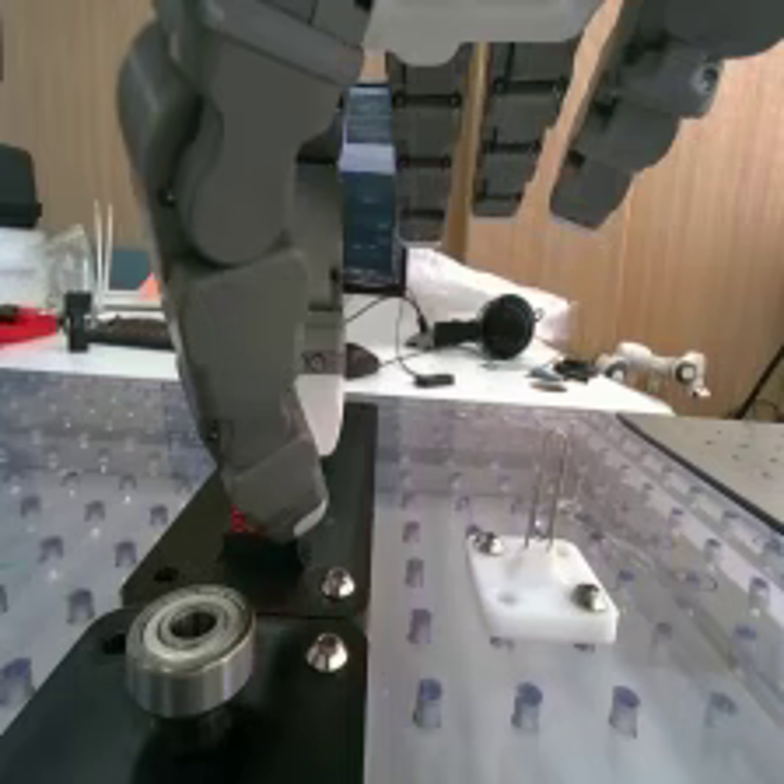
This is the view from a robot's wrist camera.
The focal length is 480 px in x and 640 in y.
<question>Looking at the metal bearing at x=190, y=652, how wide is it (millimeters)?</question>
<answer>Best guess: 22mm.</answer>
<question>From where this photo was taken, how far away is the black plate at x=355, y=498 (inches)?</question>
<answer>That's 7.4in.</answer>
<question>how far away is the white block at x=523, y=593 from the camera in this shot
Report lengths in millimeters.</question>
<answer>It's 144mm away.</answer>
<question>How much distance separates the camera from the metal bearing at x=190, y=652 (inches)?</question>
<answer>Looks like 3.5in.</answer>
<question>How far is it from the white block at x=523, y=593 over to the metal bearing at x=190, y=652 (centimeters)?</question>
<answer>About 9.5cm, straight-line.</answer>
